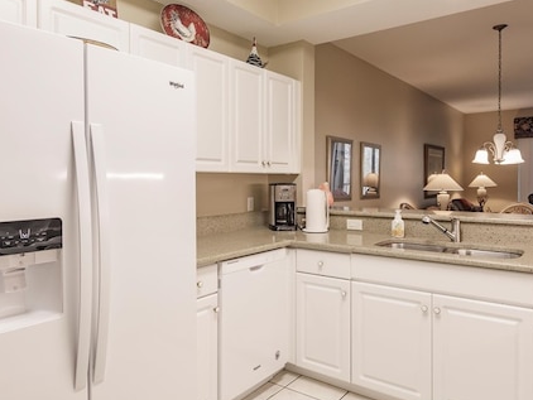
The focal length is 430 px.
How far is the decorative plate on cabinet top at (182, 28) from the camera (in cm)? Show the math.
Edges: (160, 14), (209, 33)
Physical size ≈ 32.5 cm
Size in pixels = √((209 − 160)² + (33 − 14)²) = 53 px
Distance from the camera = focal length × physical size / size in pixels = 430 × 32.5 / 53 = 263.7 cm
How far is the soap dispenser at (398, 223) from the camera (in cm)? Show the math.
Edges: (398, 208), (398, 238)
Physical size ≈ 19.1 cm
Size in pixels = 238 − 208 = 30 px
Distance from the camera = focal length × physical size / size in pixels = 430 × 19.1 / 30 = 273.8 cm
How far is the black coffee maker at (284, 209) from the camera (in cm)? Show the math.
Edges: (282, 182), (282, 230)
Physical size ≈ 35.1 cm
Size in pixels = 230 − 182 = 48 px
Distance from the camera = focal length × physical size / size in pixels = 430 × 35.1 / 48 = 314.4 cm
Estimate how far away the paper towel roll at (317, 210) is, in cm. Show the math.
Edges: (316, 188), (316, 233)
Physical size ≈ 31.6 cm
Size in pixels = 233 − 188 = 45 px
Distance from the camera = focal length × physical size / size in pixels = 430 × 31.6 / 45 = 302.0 cm
